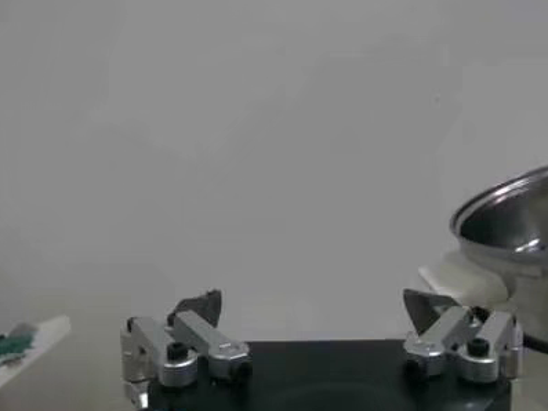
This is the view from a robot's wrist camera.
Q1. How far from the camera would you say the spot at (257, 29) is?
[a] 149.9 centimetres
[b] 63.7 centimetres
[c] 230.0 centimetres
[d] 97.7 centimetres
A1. [b] 63.7 centimetres

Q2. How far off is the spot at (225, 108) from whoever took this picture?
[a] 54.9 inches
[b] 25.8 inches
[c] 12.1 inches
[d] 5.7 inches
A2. [b] 25.8 inches

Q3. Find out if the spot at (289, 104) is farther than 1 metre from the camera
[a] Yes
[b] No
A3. [b] No

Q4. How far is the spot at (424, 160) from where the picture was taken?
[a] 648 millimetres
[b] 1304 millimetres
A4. [a] 648 millimetres

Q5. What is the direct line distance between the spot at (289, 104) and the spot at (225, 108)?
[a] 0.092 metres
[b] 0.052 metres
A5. [a] 0.092 metres

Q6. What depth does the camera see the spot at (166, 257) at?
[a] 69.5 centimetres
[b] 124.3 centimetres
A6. [a] 69.5 centimetres

